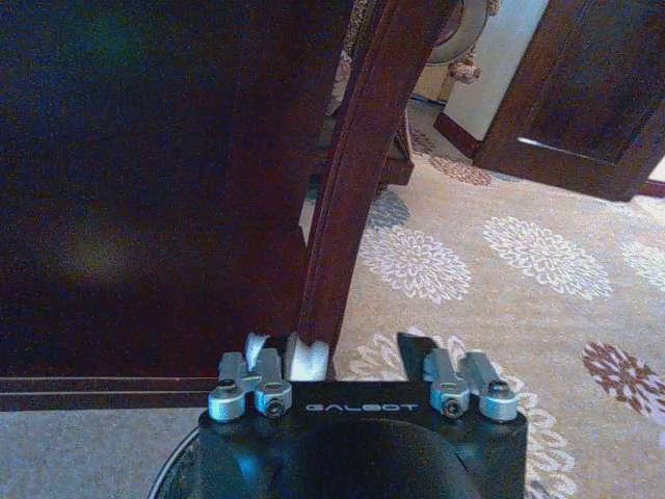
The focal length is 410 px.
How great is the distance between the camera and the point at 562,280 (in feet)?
4.120

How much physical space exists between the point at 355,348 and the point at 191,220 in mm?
425

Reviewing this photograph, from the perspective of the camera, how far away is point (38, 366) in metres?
0.568

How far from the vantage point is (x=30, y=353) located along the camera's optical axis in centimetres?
57.7

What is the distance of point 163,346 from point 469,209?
3.903ft

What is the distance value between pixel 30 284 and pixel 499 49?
2.005 meters

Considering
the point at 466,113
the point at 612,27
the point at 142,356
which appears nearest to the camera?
the point at 142,356

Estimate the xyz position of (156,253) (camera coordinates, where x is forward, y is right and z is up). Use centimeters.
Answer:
(77.1, -32.7, -0.1)

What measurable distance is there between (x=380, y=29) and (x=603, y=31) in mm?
1710

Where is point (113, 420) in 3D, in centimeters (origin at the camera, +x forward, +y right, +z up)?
(57.4, -30.6, -24.0)

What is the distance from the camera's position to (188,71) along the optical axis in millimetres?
688

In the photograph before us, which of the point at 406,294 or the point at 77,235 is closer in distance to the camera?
the point at 77,235

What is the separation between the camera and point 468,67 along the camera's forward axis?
1.145 m

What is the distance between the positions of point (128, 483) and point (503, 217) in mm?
1408

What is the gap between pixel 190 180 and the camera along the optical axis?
790 millimetres

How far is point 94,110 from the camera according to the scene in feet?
2.104

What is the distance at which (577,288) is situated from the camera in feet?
4.062

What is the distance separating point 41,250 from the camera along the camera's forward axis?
2.280 ft

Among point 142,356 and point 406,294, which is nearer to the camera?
point 142,356

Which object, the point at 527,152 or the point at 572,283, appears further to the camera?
the point at 527,152

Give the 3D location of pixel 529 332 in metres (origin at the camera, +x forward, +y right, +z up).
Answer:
(1.007, 0.500, -0.199)

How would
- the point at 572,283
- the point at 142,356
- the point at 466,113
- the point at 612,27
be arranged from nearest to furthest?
the point at 142,356, the point at 572,283, the point at 612,27, the point at 466,113

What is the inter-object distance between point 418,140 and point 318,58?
132.5 centimetres
